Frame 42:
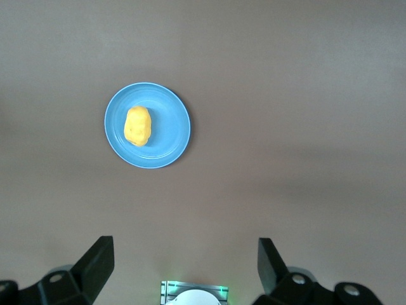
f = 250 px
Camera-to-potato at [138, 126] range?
53.1 cm
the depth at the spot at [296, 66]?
53.2 cm
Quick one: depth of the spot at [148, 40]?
53.1 cm
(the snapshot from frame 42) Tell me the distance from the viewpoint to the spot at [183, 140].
57.0 cm
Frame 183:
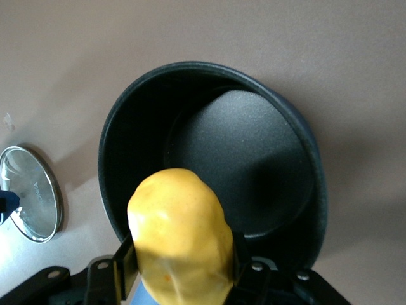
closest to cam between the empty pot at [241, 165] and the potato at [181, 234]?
The potato
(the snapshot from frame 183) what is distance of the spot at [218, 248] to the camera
13.0 cm
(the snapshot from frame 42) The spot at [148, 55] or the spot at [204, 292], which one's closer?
The spot at [148, 55]
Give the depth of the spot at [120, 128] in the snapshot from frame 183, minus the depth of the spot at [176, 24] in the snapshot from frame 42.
-31.9 cm
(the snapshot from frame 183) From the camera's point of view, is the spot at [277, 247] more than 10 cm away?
Yep
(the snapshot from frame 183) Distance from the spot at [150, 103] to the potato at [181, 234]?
11.9 cm
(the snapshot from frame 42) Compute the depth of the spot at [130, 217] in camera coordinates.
65.3 cm
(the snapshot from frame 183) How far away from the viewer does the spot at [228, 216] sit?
25.2 cm
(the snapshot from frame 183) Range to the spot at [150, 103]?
20.4 cm
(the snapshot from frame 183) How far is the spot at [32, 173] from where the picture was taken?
41.9 cm
